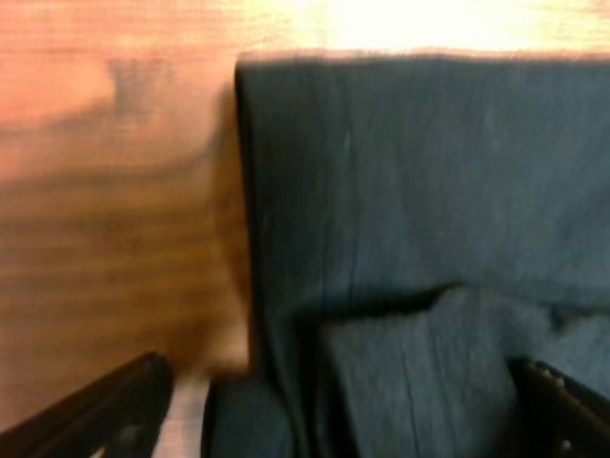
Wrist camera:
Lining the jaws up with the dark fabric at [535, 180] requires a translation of 2 inches to the right and 1 inch up.
